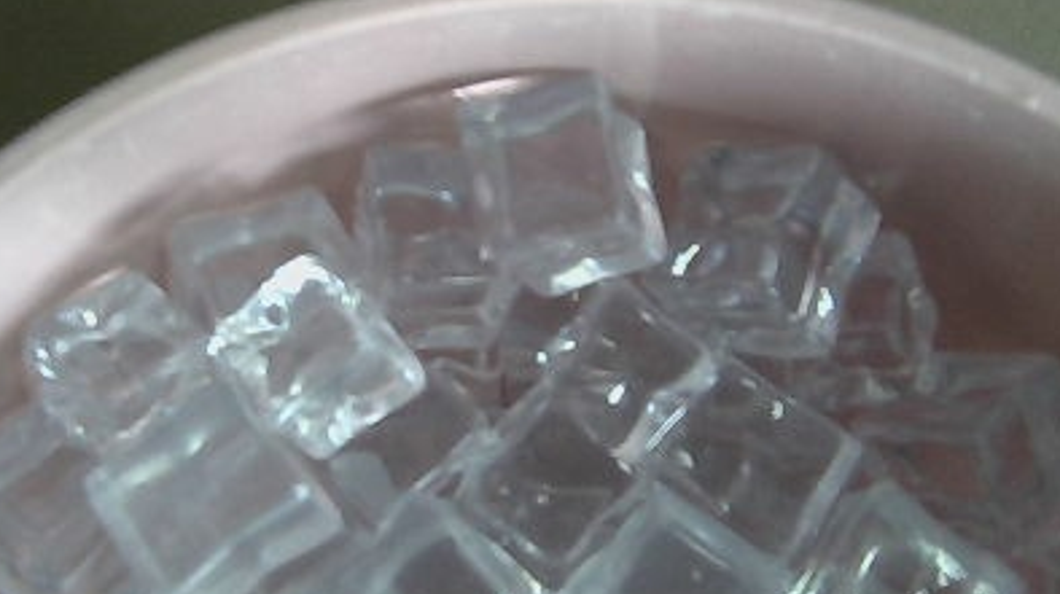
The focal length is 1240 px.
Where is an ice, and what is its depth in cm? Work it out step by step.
Position in the image: (558, 159)
Edges: (538, 81), (588, 282)
Span in pixels = sqrt((588 - 538)^2 + (282 - 81)^2) = 207 px
Physical span: about 2.8 cm
Distance from the camera = focal length * physical span / span in pixels = 1240 * 2.8 / 207 = 16.8 cm
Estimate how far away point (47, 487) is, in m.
0.171
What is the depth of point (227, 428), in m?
0.164
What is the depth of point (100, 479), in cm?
16.5
